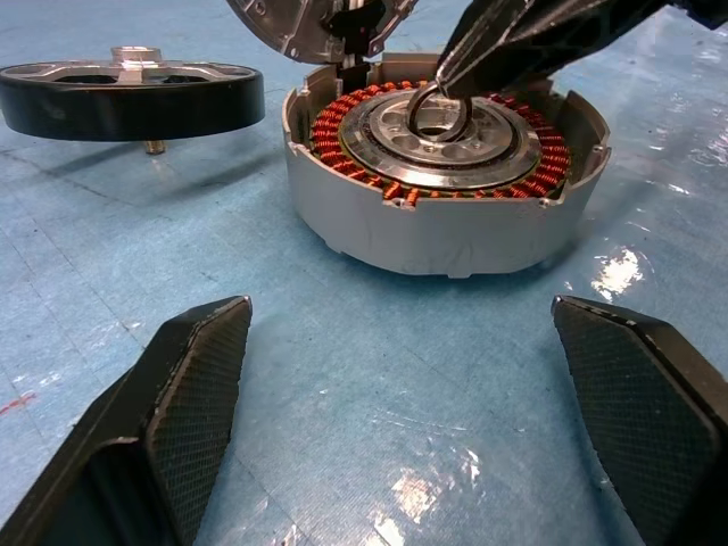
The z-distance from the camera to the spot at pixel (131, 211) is 13.9 cm.
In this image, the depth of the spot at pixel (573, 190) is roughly 10.2 cm.
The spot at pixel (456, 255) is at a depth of 10.7 cm.
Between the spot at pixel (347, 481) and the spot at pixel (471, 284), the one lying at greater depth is the spot at pixel (471, 284).
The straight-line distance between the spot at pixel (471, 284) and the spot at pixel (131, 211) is 10.7 cm.
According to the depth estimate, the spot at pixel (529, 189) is 11.5 cm from the camera.
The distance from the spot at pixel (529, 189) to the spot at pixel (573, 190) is 1.4 cm.
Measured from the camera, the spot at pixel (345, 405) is 9.8 cm away.
